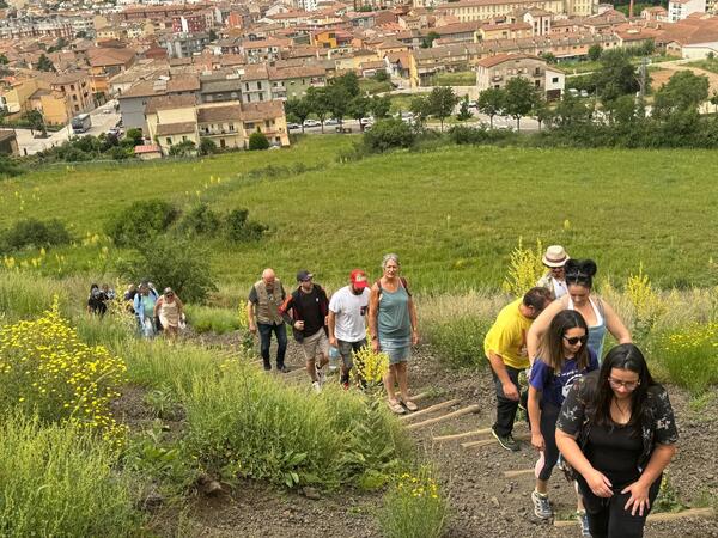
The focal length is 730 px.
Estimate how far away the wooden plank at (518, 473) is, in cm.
574.6
